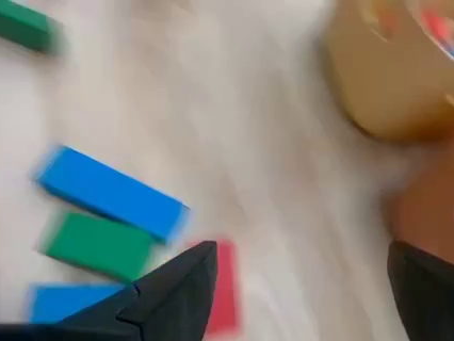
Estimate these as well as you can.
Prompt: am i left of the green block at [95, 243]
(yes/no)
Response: no

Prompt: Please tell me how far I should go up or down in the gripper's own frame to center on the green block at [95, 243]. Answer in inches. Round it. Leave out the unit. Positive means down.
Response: 2

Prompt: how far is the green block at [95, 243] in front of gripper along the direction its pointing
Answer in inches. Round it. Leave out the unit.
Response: 3

